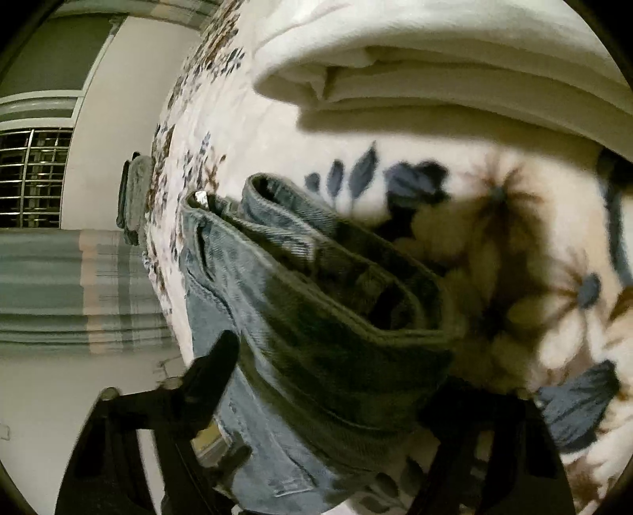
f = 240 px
* **depth reading for the point at (177, 335):** 19.6 in
* **shallower of the point at (376, 216) and the point at (215, 111):** The point at (376, 216)
* **less depth (the point at (150, 132) vs the point at (377, 297)):** The point at (377, 297)
* **the point at (475, 301) distance to camera:** 3.1 in
* **the point at (401, 162) depth (from camera):** 3.9 in
* **the point at (475, 301) to the point at (376, 216) dist:** 2.3 in
